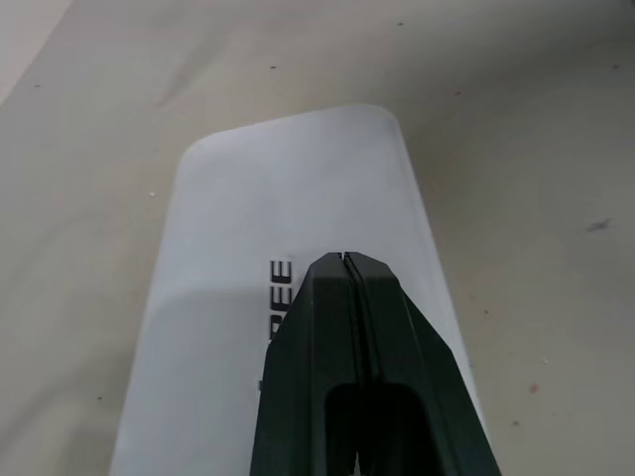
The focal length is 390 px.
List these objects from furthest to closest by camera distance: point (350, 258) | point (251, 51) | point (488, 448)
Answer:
point (251, 51) → point (350, 258) → point (488, 448)

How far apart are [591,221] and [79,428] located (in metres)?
0.168

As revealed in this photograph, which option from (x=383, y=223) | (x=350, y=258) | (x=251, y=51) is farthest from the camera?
(x=251, y=51)

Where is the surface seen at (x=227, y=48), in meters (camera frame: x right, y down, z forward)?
(-0.054, -0.117, 0.236)

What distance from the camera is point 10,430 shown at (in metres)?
0.123

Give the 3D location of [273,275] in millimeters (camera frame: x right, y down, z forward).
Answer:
(-12, 10, 109)

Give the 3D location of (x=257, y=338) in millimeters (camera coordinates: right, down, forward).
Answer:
(-15, 25, 100)

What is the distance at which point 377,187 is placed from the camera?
0.121 metres

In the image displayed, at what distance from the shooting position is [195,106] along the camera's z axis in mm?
208

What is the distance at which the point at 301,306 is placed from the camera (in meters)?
0.073

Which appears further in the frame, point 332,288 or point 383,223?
point 383,223

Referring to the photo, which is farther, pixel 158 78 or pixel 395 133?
pixel 158 78

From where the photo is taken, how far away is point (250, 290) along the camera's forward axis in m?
0.108

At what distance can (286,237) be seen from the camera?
116 mm

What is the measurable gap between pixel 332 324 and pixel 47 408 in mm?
112

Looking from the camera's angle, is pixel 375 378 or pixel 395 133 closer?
pixel 375 378

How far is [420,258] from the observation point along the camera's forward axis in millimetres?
107

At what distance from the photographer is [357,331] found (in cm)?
6.5

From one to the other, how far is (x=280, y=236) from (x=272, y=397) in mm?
62

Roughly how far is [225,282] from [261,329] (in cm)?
2.0

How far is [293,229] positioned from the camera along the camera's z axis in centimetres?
11.7
